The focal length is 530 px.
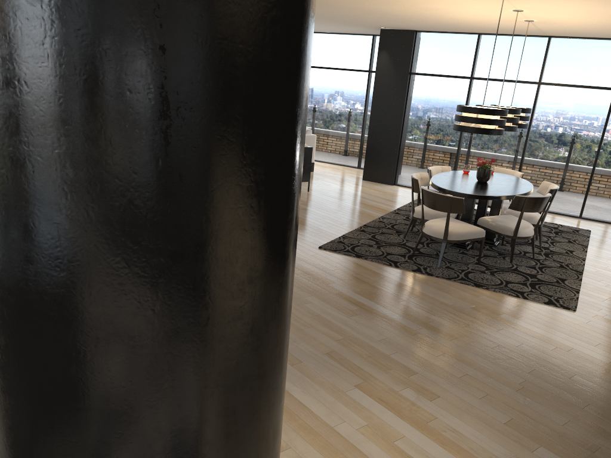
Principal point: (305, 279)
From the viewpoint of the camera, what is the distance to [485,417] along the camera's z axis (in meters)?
3.20

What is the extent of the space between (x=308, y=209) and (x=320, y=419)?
5093mm

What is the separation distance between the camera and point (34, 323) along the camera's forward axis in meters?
1.09

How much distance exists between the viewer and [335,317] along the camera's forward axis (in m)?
4.35

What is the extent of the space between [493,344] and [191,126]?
367cm

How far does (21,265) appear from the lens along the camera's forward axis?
1.05m

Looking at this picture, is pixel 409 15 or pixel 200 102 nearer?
pixel 200 102

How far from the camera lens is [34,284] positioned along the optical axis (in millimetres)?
1057

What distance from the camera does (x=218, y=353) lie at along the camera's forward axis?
45.8 inches

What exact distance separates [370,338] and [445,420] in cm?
105

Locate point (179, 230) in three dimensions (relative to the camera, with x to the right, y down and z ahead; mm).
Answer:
(-245, -96, 1029)

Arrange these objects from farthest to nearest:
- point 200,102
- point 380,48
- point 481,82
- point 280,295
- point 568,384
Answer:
point 380,48, point 481,82, point 568,384, point 280,295, point 200,102

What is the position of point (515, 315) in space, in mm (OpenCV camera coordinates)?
(1876, 324, 4699)

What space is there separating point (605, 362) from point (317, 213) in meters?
4.46

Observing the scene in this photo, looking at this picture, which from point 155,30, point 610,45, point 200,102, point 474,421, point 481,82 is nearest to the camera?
point 155,30

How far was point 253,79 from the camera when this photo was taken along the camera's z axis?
3.23ft

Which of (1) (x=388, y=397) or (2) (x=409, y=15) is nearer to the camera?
(1) (x=388, y=397)

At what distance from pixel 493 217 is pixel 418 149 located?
392 cm

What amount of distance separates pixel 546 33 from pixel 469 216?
12.7ft

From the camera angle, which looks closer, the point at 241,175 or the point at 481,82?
the point at 241,175

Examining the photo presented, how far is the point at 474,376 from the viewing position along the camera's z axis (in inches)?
144

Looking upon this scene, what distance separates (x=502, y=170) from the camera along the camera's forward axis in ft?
25.5

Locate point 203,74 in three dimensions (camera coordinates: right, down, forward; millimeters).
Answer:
(-181, -365, 938)
